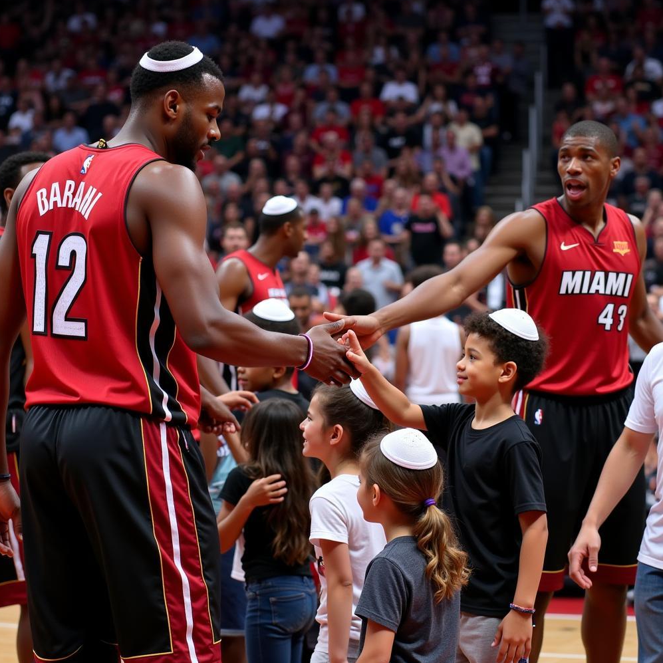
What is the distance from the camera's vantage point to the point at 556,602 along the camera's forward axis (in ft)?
26.2

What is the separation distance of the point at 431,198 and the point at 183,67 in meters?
11.4

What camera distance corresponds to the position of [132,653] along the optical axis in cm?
307

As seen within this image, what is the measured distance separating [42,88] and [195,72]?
17702 mm

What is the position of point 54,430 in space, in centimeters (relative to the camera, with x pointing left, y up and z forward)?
(79, -28, 314)

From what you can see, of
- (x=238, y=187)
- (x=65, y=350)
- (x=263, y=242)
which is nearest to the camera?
(x=65, y=350)

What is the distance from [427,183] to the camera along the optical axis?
14.7m

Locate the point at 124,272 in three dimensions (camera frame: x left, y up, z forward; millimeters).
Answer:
(588, 168, 3126)

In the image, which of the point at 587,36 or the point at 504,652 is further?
the point at 587,36

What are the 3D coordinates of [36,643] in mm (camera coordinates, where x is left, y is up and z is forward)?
(859, -909, 3217)

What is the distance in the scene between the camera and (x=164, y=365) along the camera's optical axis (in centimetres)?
321

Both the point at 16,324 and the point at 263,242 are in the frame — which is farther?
the point at 263,242

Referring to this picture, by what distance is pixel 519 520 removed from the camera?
151 inches

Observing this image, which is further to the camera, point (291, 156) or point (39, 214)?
point (291, 156)

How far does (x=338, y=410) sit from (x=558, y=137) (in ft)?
41.8

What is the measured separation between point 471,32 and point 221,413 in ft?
51.8

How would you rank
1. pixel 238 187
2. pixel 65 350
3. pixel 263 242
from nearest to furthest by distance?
1. pixel 65 350
2. pixel 263 242
3. pixel 238 187

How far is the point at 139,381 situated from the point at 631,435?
1875 mm

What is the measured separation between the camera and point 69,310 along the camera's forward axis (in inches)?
125

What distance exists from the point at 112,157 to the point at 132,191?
0.18 m

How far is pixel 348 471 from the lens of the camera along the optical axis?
404cm

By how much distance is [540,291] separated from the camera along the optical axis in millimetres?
4866

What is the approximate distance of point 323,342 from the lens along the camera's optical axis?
3438 millimetres
